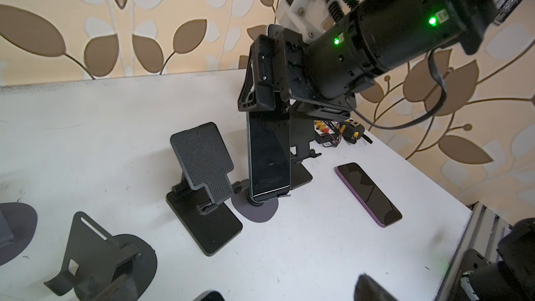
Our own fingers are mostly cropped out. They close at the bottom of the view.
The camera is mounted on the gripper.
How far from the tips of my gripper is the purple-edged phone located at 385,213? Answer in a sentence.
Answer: The separation between the fingertips and the purple-edged phone located at 385,213 measures 44.8 centimetres.
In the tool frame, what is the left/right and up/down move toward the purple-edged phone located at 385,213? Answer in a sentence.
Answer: The sideways and vertical offset from the gripper's axis to the purple-edged phone located at 385,213 is 28.4 centimetres right and 19.5 centimetres down.
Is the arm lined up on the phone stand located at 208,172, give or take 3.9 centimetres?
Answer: Nope.
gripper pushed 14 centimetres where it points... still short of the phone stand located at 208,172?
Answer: Yep.
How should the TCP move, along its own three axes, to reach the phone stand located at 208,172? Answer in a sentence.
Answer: Measured from the fingertips in the gripper frame, the phone stand located at 208,172 lies 4.4 centimetres left, 4.5 centimetres down and 18.0 centimetres forward.
